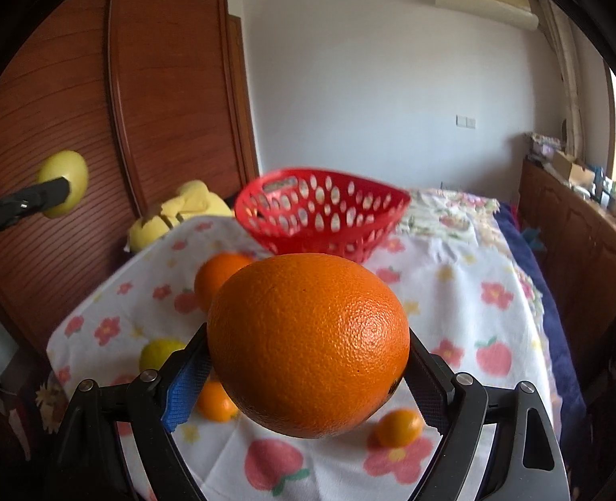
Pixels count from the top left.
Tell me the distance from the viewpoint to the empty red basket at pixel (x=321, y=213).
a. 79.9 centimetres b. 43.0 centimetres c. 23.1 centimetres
b
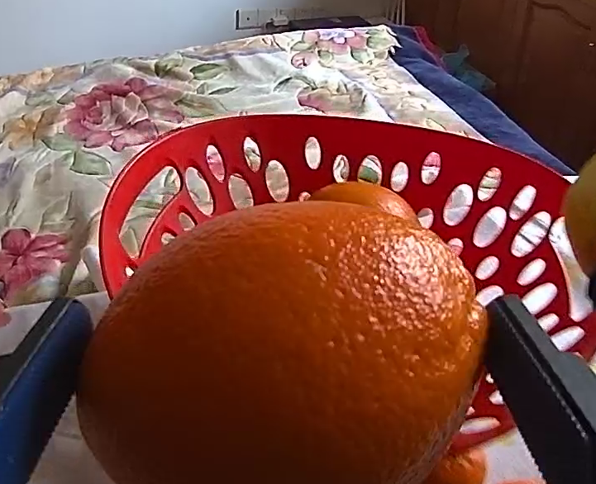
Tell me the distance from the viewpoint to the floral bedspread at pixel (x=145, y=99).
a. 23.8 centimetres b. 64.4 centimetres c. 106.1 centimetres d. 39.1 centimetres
c
